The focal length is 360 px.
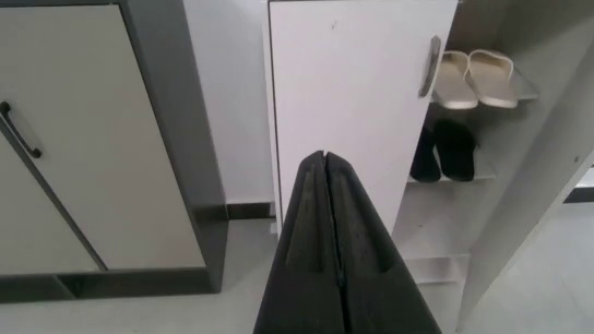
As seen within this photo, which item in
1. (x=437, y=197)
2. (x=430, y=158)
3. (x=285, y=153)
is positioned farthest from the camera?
(x=437, y=197)

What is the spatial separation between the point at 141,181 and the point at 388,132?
49.7cm

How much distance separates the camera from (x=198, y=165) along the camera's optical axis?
86.6 centimetres

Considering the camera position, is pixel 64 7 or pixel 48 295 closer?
pixel 64 7

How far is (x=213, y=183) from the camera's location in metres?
1.024

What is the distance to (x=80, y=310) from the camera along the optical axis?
3.282ft

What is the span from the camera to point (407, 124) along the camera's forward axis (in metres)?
0.656

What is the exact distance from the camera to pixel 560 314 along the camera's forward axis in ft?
3.319

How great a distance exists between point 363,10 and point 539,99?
1.466 feet

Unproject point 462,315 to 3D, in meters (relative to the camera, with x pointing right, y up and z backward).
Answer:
(0.465, -0.420, -0.986)

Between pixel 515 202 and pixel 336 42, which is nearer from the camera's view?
pixel 336 42

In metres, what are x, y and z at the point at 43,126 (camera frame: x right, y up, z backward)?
(-0.443, 0.071, -0.619)

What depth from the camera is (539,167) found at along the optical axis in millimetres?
725

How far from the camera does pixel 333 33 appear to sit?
538mm

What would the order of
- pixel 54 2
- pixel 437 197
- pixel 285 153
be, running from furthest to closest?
1. pixel 437 197
2. pixel 285 153
3. pixel 54 2

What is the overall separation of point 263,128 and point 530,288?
36.74 inches

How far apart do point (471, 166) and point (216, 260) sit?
0.726 metres

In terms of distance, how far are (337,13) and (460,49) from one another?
1.648ft

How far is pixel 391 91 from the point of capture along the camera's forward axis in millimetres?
608

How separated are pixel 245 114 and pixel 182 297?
562 millimetres

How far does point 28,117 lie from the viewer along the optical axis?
1.987 ft

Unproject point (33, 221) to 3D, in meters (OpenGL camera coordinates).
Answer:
(-0.585, -0.120, -0.779)

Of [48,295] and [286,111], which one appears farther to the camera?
[48,295]
